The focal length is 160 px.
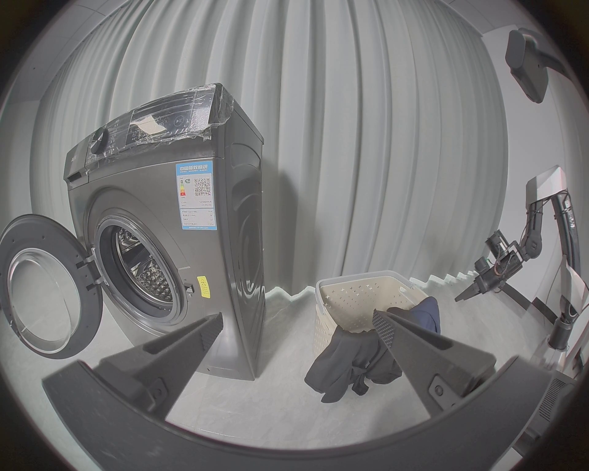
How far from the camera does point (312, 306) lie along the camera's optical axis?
2.920 ft

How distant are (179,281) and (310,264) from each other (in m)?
0.767

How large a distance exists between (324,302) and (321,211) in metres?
0.477

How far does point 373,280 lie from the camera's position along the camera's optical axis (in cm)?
60.5

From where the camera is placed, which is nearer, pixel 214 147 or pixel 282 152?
pixel 214 147

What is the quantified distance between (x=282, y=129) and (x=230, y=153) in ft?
1.901

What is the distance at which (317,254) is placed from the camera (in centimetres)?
94.4

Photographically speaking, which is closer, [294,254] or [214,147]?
[214,147]

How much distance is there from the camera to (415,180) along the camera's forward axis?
75.3 cm

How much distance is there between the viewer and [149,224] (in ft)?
0.811

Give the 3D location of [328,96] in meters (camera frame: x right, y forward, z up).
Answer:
(0.173, 0.640, 0.708)

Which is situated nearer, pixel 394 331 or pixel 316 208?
pixel 394 331

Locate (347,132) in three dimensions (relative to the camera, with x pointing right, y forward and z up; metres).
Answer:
(0.254, 0.655, 0.492)

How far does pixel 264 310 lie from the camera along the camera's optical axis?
2.424 feet

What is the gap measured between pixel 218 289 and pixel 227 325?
112 mm

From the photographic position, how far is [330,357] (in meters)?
0.336

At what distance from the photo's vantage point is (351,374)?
0.327m

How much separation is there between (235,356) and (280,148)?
862mm

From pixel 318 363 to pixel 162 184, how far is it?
55.6 centimetres

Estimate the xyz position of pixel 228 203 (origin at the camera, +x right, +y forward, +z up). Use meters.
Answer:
(-0.116, 0.266, 0.056)

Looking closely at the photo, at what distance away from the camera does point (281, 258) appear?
90.7 cm

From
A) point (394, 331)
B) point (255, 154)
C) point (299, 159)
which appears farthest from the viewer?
point (299, 159)

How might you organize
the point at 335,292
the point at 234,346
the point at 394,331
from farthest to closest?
the point at 335,292, the point at 234,346, the point at 394,331
